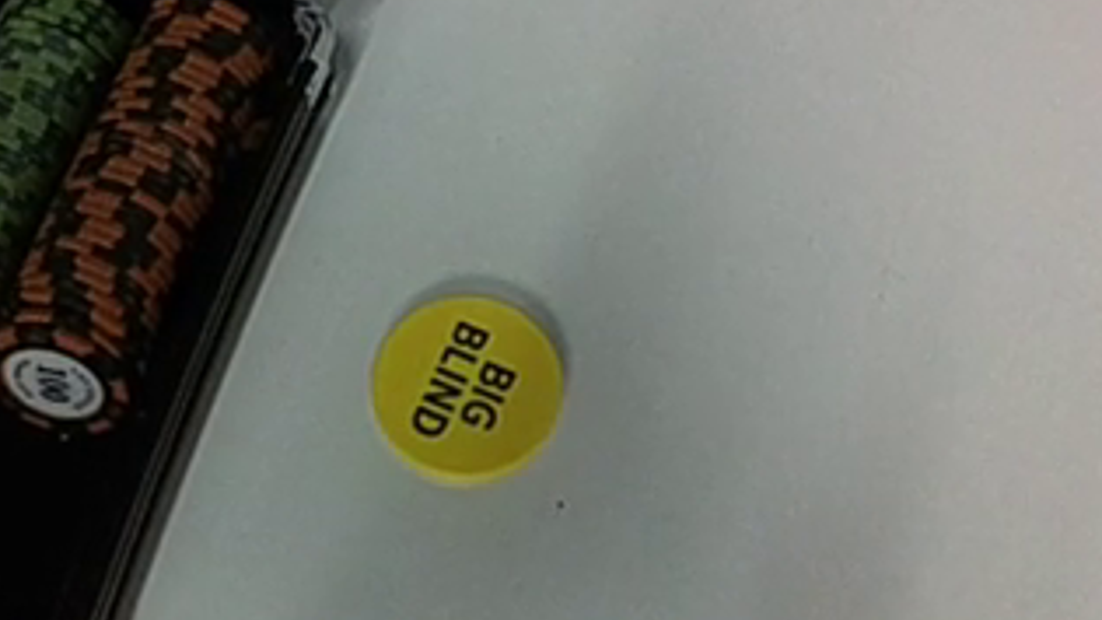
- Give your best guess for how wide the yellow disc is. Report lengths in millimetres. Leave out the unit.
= 49
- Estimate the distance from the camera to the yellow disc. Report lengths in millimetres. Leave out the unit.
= 314
